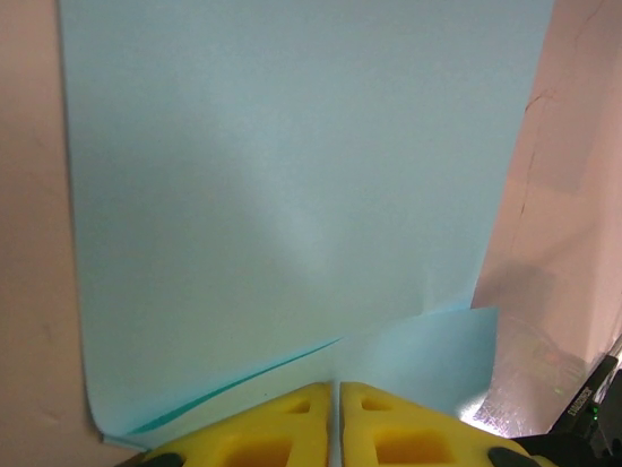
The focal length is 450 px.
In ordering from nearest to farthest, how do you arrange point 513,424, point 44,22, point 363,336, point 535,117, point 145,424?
1. point 44,22
2. point 145,424
3. point 363,336
4. point 535,117
5. point 513,424

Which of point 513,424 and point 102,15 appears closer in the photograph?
point 102,15

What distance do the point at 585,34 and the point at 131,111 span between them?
0.453 feet

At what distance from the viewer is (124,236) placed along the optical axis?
2.11 inches

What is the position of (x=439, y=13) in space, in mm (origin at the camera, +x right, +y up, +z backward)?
(23, 40, -80)

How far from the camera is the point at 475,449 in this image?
62 mm

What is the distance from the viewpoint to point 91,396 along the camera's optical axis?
0.057 metres

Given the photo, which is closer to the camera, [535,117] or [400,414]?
[400,414]

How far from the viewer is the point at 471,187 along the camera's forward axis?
4.30 inches

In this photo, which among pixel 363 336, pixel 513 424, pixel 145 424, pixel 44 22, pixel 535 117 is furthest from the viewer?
pixel 513 424

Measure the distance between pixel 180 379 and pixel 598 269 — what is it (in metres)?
0.268

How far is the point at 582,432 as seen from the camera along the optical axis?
0.334 m

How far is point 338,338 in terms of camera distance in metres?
0.091

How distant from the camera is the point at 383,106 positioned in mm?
78

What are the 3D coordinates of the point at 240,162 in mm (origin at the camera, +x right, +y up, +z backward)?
(-10, 10, -61)

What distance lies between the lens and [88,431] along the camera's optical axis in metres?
0.058

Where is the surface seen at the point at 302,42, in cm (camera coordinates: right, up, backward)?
(-0.1, 2.6, -6.2)

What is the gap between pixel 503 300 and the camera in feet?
0.506

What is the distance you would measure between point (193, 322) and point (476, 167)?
0.078m

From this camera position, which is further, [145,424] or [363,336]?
[363,336]

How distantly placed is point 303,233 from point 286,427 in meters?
0.032

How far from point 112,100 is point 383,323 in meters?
0.074

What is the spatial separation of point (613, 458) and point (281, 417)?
0.347 feet
